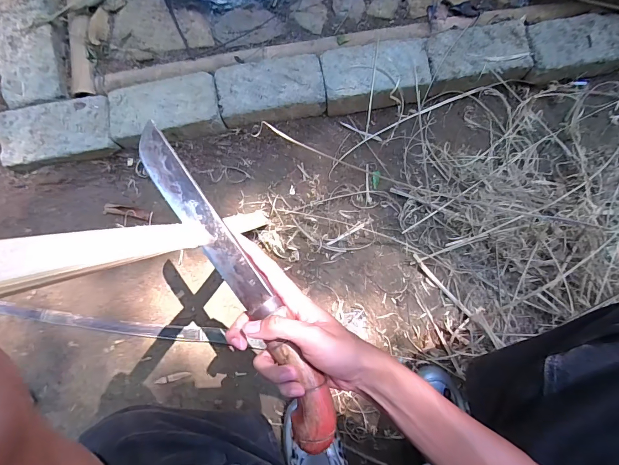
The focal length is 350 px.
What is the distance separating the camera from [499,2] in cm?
72.8

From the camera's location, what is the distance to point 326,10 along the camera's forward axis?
0.739 m

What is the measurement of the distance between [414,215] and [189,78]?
0.520 m

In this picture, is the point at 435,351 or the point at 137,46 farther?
the point at 137,46

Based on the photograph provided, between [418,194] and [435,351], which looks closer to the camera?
[435,351]

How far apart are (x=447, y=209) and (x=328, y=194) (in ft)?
0.779

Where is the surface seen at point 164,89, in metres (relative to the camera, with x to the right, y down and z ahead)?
(-0.281, -0.278, 0.699)

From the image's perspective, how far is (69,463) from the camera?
152mm

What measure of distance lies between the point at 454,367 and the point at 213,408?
1.468 ft

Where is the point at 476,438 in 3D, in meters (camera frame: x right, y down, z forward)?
(0.149, 0.184, 0.303)

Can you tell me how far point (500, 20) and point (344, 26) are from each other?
321mm

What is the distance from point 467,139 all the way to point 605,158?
0.266m

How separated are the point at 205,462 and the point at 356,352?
0.159 m

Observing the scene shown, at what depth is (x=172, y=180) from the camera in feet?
1.161

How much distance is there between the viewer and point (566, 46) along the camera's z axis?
67.8 centimetres

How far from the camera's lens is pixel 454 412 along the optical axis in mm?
309

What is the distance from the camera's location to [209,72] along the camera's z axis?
70.1 centimetres

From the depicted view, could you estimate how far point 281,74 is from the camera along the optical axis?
69.4 cm

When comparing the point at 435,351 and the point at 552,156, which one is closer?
the point at 435,351

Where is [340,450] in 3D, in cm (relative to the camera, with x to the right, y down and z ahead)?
(5.3, 36.4, 57.6)

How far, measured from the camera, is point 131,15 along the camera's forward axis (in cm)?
75.1
